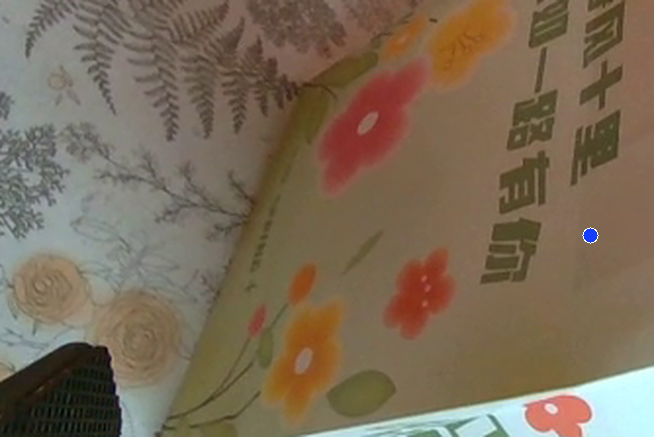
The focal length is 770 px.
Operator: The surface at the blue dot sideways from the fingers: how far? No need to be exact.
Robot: 0.04 metres to the right.
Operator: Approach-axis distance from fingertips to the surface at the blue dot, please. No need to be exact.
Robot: 0.09 metres.
